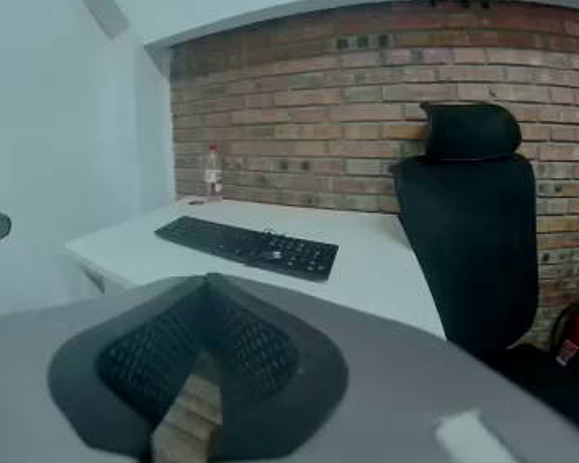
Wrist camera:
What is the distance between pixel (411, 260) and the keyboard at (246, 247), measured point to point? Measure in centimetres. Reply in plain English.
~35.4cm

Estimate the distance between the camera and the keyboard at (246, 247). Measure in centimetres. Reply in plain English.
The keyboard at (246, 247) sits about 54.6cm away.

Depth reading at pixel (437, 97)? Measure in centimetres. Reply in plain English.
Looks like 68.9cm.

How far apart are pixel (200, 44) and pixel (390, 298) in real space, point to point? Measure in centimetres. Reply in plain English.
They're about 103.4cm apart.

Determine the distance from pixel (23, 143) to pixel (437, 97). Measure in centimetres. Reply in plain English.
131.1cm

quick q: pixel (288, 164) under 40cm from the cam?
no

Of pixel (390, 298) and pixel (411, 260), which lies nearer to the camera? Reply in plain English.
Pixel (390, 298) is closest.

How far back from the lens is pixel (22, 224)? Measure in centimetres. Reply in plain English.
About 50.9cm.

